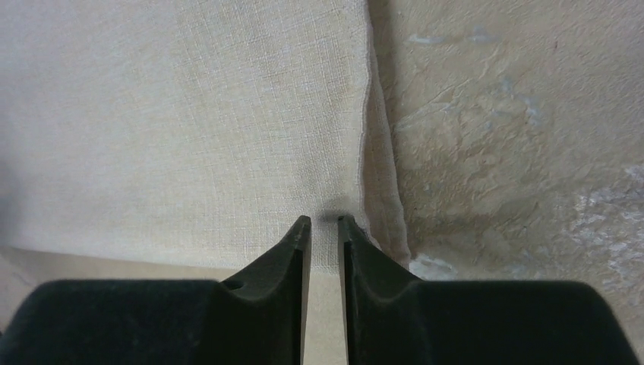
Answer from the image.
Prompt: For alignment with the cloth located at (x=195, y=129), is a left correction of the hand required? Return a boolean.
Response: true

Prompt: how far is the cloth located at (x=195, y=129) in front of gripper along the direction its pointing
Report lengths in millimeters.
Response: approx. 49 millimeters

